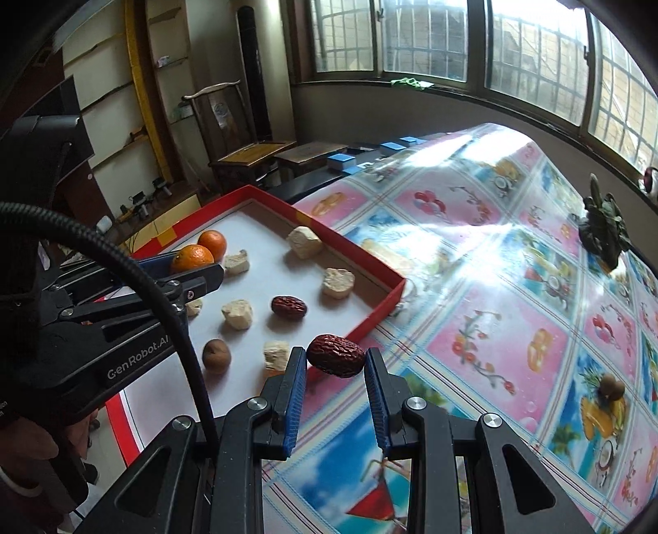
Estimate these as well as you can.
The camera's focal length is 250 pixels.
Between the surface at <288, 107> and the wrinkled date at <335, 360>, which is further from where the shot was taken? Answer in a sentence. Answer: I'd go with the surface at <288, 107>.
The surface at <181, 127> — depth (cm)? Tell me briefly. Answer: 129.6 centimetres from the camera.
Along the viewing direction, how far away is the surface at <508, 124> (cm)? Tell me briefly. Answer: 78.1 centimetres.
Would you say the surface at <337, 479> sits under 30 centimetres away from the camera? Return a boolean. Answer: True
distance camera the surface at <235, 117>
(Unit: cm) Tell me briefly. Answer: Estimated at 129.7 centimetres.
